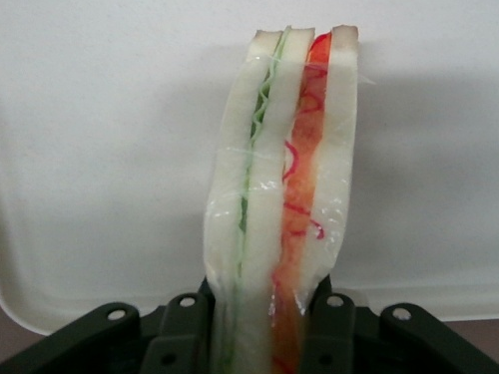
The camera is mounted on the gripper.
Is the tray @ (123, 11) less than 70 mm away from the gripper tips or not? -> No
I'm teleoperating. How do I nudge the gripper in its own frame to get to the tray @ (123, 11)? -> Left 78 mm, up 114 mm and forward 52 mm
